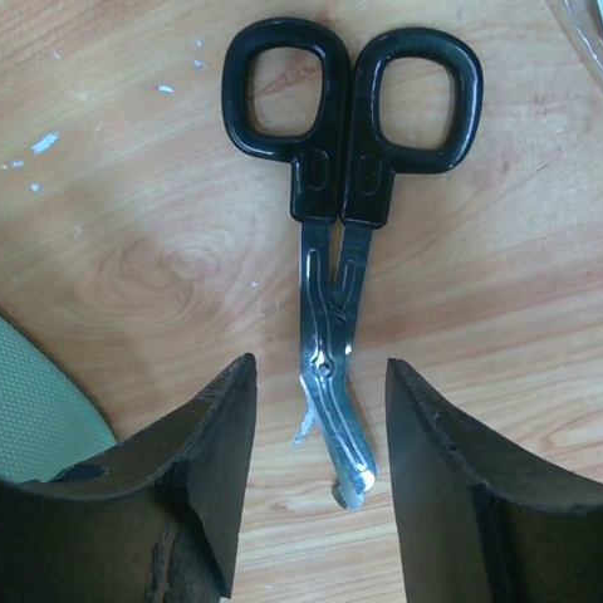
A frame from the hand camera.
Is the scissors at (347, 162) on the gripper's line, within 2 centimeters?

No.

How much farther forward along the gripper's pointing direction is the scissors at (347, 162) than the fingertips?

Approx. 33 millimeters.

